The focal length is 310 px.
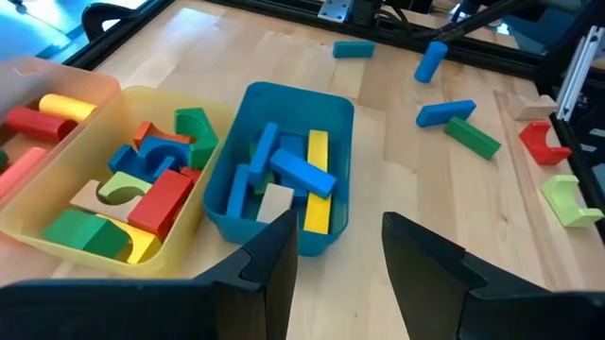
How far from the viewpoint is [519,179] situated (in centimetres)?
41.3

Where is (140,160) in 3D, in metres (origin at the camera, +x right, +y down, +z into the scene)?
(-0.168, -0.014, 0.311)

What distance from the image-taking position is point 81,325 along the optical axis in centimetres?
3.8

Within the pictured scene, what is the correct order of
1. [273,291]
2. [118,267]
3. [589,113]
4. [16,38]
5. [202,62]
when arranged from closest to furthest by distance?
1. [273,291]
2. [118,267]
3. [202,62]
4. [589,113]
5. [16,38]

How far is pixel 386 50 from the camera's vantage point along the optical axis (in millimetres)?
575

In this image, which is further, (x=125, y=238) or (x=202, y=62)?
(x=202, y=62)

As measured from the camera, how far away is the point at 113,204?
0.290 meters

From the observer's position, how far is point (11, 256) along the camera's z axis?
0.894 feet

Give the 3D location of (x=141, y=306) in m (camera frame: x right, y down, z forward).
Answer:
(-0.020, 0.016, 0.036)

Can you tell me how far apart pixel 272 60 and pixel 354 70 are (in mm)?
138

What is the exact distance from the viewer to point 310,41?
0.560 m

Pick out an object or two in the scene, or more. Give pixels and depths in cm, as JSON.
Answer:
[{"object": "yellow tray", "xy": [106, 263], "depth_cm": 22.2}, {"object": "teal tray", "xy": [328, 123], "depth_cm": 38.8}]

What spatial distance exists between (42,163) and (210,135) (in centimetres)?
14.3

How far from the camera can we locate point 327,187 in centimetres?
32.4

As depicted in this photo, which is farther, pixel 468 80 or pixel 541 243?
pixel 468 80

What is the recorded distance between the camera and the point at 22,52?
1.770m

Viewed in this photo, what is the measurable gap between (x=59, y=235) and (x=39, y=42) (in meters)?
2.286

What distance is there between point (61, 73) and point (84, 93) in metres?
0.029
